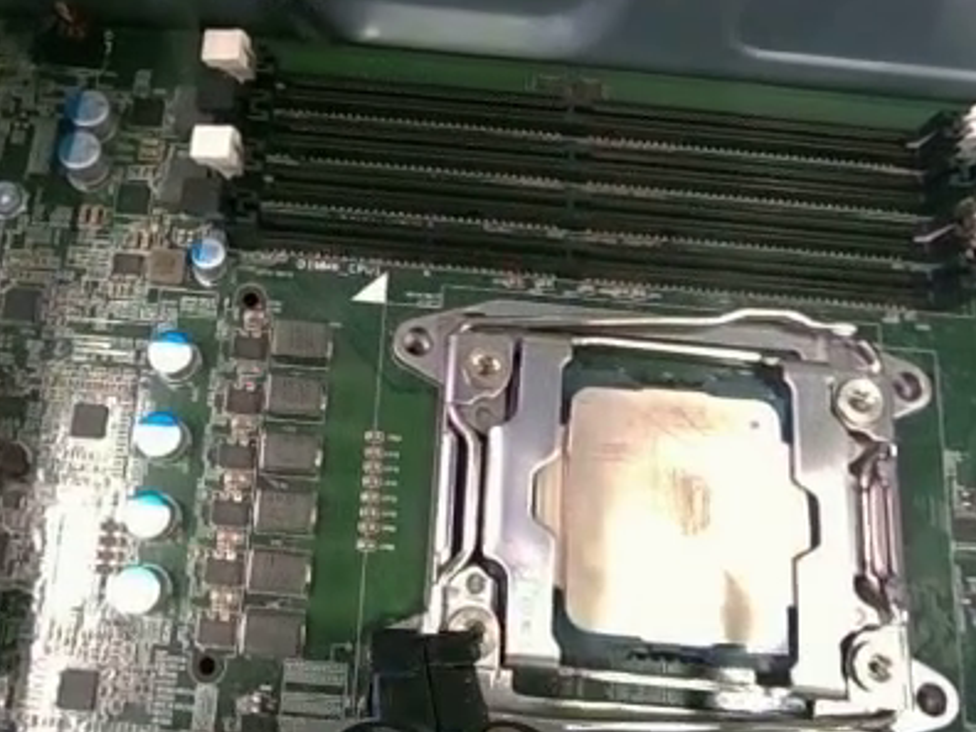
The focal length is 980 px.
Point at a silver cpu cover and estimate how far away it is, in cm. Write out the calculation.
Position in the image: (669, 511)
Opposite edges: (438, 517), (901, 534)
Span in pixels = √((901 − 438)² + (534 − 517)²) = 463 px
True span ≈ 8.2 cm
Distance = focal length × true span / span in pixels = 980 × 8.2 / 463 = 17.4 cm
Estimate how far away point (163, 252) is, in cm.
18.6
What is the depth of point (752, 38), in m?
0.193
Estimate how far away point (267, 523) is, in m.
0.169
